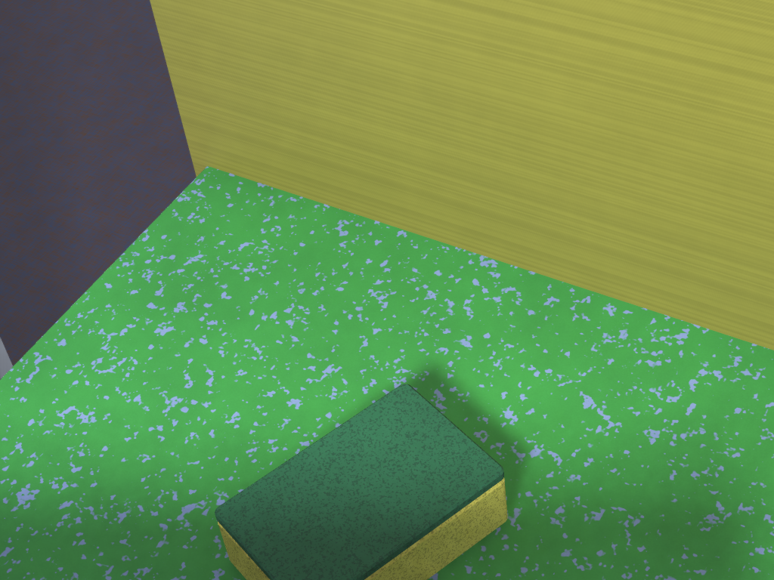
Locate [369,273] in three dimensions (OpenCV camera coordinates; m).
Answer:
(-0.010, -0.010, 0.817)

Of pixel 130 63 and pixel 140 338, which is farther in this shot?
pixel 130 63

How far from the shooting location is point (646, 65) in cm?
66.4

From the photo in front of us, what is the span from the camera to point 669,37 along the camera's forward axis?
0.647m

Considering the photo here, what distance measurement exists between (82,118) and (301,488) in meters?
1.529

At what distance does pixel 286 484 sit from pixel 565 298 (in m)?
0.205

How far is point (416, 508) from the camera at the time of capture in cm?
65.0

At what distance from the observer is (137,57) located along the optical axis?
2.193m

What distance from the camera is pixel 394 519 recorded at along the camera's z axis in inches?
25.48

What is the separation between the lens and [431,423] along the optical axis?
684 millimetres

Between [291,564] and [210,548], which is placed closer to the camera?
[291,564]

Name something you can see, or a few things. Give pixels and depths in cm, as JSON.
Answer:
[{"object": "sponge", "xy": [369, 500], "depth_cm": 65.6}]

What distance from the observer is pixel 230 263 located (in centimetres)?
83.5

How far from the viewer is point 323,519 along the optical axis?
0.652m

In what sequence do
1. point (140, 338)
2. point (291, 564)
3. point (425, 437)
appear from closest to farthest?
point (291, 564), point (425, 437), point (140, 338)

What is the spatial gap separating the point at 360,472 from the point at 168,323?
0.187 metres

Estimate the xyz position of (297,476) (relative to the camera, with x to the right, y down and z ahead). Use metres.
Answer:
(-0.041, 0.086, 0.671)

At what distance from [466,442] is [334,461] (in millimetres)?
62
